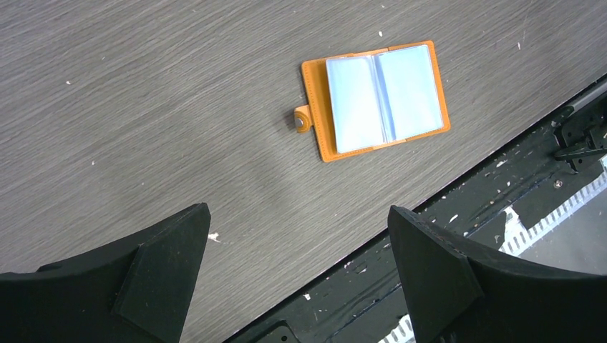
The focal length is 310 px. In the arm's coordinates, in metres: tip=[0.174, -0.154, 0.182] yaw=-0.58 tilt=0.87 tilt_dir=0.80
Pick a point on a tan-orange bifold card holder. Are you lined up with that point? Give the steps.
Tan-orange bifold card holder: at (313, 114)
Where the gripper would land if it went straight down: (261, 186)
Error right in the picture ≈ 0.051 m
Error up in the picture ≈ 0.073 m
Picture right, in the arm's axes = (cos(yaw), sin(yaw)) = (cos(-0.58), sin(-0.58)) = (0.836, -0.548)
Picture up, in the arm's axes = (-sin(yaw), cos(yaw)) = (0.548, 0.836)
Move = error right * picture right + error up * picture up = 0.051 * (0.836, -0.548) + 0.073 * (0.548, 0.836) = (0.083, 0.033) m
Target = tip + move = (0.174, -0.154) + (0.083, 0.033) = (0.257, -0.121) m
Length of the move = sqrt(0.083^2 + 0.033^2) = 0.089 m
Lined up (within 0.02 m)? 0.089 >= 0.02, so no
